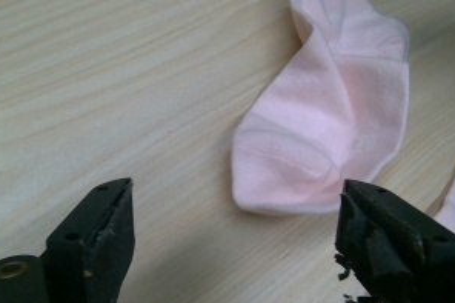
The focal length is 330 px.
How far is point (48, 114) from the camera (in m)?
0.149
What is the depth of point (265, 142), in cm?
14.8
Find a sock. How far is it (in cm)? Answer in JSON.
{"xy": [318, 133], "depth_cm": 17.3}
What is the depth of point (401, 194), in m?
0.174
